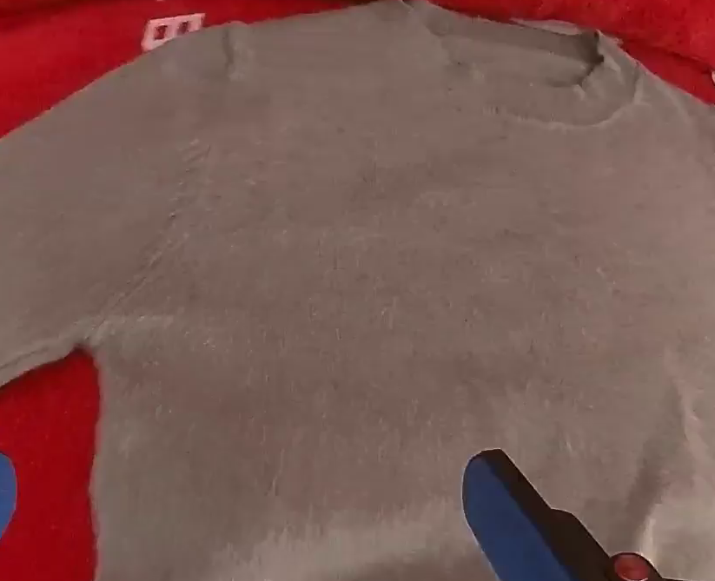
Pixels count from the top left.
sensor-to-point at (602,353) distance	20 centimeters
the point at (644,79) depth estimate	30 centimeters
the point at (76,19) / the point at (389,440) distance	31 centimeters
the point at (638,336) z-depth	21 centimeters
sensor-to-point at (460,454) distance	18 centimeters
the point at (460,454) distance from the point at (93,2)	34 centimeters
range the point at (644,79) to the point at (602,353)	20 centimeters
